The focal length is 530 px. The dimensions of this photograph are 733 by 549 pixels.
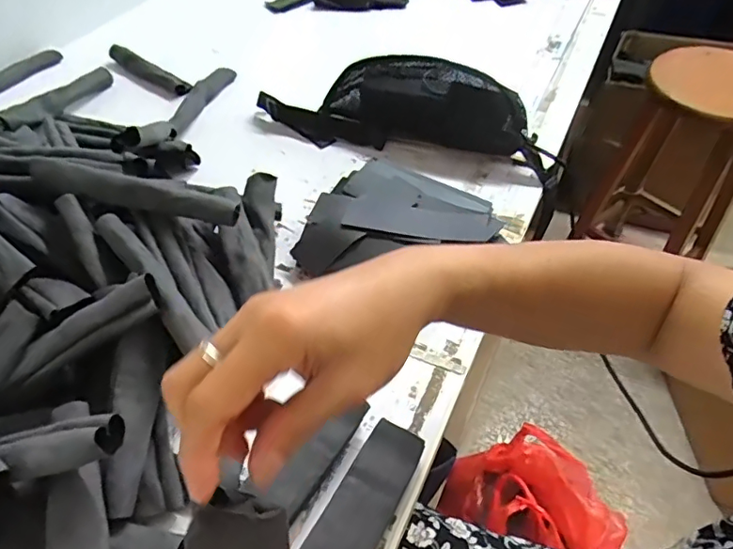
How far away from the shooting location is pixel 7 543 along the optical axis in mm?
374

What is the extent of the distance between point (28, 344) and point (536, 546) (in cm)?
51.1

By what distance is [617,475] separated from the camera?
3.824 feet

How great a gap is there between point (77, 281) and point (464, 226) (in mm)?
378

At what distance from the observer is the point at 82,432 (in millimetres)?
351

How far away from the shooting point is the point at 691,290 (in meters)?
0.348

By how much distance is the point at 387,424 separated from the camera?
1.426 ft

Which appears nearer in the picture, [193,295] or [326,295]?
[326,295]

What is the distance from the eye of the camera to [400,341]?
251mm

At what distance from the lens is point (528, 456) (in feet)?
3.075

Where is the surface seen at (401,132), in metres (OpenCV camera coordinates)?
(0.051, -0.206, 0.761)

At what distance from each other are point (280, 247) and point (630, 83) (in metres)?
1.241

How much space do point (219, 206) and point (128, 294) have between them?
11.4 centimetres

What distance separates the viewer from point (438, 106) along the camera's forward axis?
707 millimetres

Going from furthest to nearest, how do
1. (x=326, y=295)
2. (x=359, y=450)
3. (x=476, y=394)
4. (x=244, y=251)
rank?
1. (x=476, y=394)
2. (x=244, y=251)
3. (x=359, y=450)
4. (x=326, y=295)

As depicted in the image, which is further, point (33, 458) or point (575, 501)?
point (575, 501)

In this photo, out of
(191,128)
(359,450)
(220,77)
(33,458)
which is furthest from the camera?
(220,77)

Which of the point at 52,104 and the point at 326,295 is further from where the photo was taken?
the point at 52,104

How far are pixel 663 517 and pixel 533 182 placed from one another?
2.504 ft

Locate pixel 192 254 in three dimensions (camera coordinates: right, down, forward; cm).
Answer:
(-16.3, -1.9, 49.4)

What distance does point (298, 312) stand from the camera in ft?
0.763

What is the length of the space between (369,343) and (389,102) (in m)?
0.581

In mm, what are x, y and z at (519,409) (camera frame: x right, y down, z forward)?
(371, 328, 1281)
